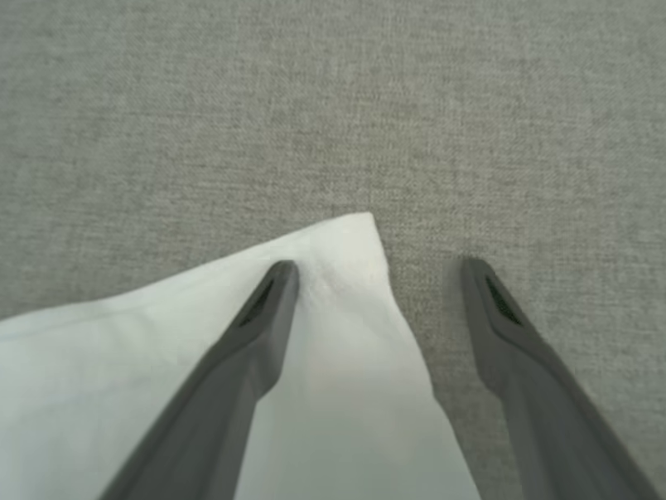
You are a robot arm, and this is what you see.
How far is the spot at pixel <96, 224> from where the picture was taken? Roughly is fine. Reply in plain English.

The depth of the spot at pixel <96, 224> is 0.10 m.

How far into the scene is the white sleeve located at <80, 372>, counting from the camera? Roughly is fine. Reply in plain English.

The z-distance from the camera to the white sleeve located at <80, 372> is 0.09 m.

So how far away from us is the spot at pixel <55, 220> in this picture? Roughly is fine. Reply in plain English.

The spot at pixel <55, 220> appears at a camera distance of 0.10 m.

